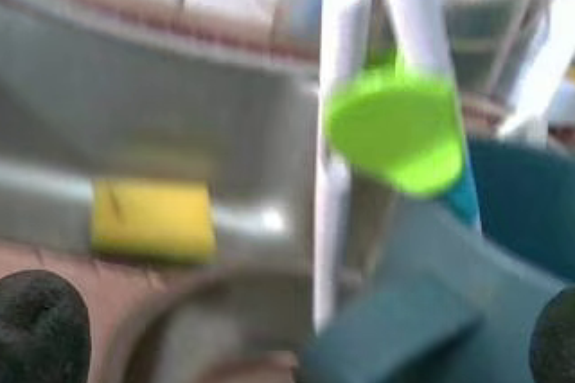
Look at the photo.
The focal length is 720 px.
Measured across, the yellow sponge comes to 9.2 cm.
